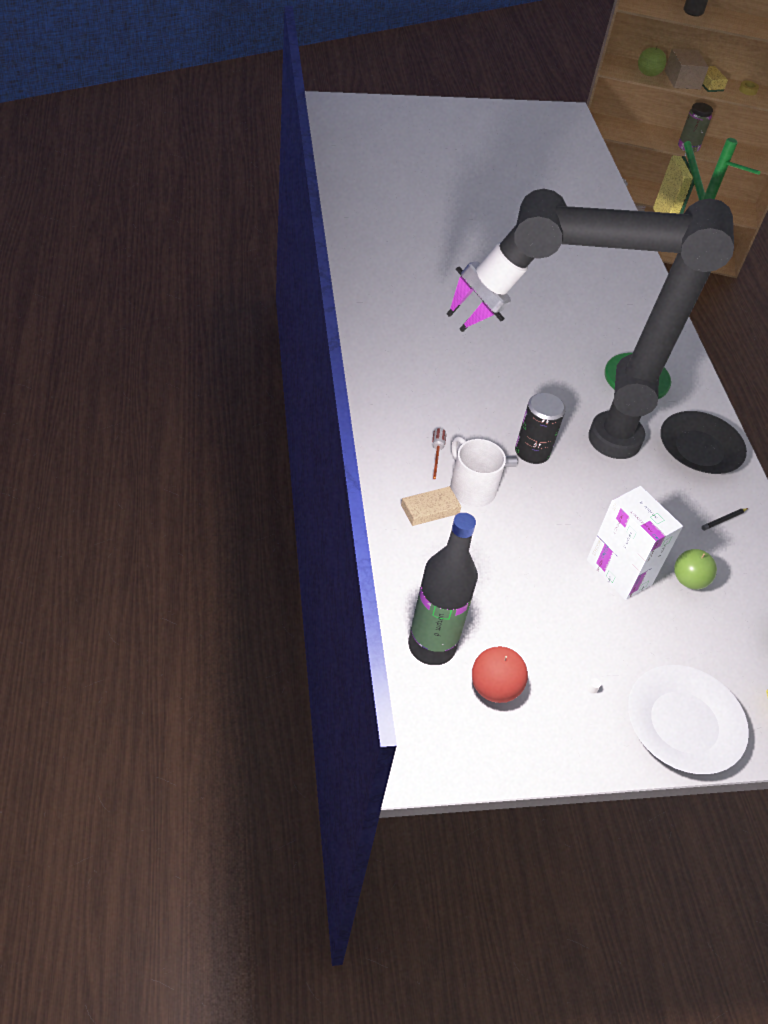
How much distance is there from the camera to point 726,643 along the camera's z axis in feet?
5.30

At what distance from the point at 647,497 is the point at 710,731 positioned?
36.8cm

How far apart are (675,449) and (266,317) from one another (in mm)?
1552

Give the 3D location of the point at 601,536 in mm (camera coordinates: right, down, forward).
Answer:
(354, 40, 1635)

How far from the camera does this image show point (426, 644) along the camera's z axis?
4.894 feet

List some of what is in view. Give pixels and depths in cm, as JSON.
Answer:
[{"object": "bottle", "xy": [445, 596], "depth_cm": 139.2}]

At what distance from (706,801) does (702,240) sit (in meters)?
1.25

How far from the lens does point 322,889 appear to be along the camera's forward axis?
196.6 centimetres

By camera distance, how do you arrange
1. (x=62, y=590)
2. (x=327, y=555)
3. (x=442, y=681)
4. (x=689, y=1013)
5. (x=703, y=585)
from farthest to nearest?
1. (x=62, y=590)
2. (x=689, y=1013)
3. (x=327, y=555)
4. (x=703, y=585)
5. (x=442, y=681)

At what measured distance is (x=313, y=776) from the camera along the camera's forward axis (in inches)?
83.28

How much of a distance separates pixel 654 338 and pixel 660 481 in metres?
0.29

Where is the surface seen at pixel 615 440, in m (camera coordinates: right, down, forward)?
(0.423, -0.131, 1.839)

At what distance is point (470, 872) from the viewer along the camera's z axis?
201.9 centimetres

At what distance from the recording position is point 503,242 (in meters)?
1.64

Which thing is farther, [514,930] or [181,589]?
[181,589]

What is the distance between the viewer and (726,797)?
7.170 feet

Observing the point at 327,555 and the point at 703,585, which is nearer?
the point at 703,585

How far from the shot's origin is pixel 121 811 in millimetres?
2024
